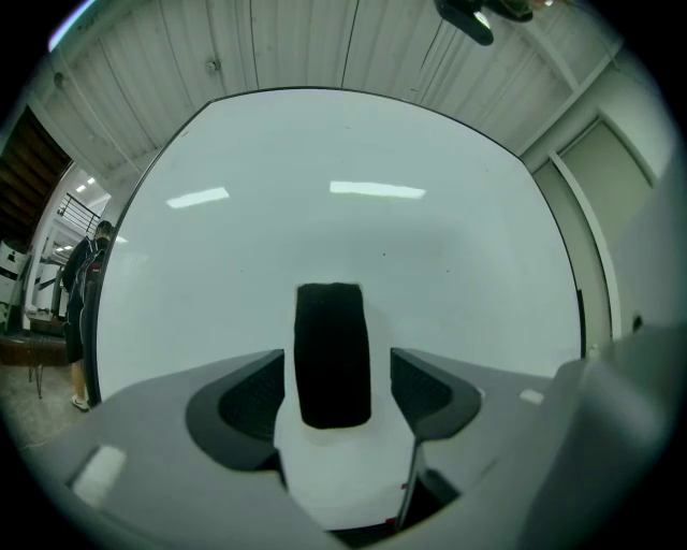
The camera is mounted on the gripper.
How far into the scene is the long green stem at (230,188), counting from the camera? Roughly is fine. No long green stem visible.
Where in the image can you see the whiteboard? (462,246)
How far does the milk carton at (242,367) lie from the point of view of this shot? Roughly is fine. Not in view.
